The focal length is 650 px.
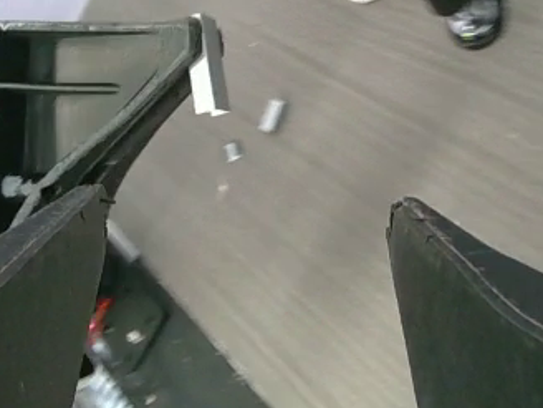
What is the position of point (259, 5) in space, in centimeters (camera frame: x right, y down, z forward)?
(-1.1, -17.1, 54.7)

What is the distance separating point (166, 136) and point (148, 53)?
369mm

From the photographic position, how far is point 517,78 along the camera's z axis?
1.320ft

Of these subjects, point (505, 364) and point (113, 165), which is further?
point (113, 165)

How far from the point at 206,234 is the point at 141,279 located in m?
0.081

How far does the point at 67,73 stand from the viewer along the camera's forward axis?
0.800 feet

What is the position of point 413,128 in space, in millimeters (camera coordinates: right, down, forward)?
(97, -52, 443)

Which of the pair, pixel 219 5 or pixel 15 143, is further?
pixel 219 5

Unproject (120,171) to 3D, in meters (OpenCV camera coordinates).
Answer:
(-0.062, -0.013, 0.263)

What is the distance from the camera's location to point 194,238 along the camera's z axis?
555 millimetres

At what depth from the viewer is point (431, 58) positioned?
44.0 centimetres

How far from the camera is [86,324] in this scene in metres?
0.136

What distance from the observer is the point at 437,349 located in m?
0.113

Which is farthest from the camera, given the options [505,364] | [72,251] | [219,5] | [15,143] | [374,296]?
[219,5]

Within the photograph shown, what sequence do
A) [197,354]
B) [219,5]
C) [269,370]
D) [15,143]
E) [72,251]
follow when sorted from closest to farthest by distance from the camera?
[72,251]
[15,143]
[269,370]
[197,354]
[219,5]

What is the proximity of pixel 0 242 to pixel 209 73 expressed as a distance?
0.131 meters

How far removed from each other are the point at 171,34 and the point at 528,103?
0.259 meters

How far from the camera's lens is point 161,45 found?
0.228 m

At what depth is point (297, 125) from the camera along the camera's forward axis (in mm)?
504

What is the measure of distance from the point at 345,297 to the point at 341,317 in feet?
0.045

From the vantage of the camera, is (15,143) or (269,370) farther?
(269,370)

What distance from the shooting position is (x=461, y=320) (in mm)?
100

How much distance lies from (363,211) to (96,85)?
0.855 feet
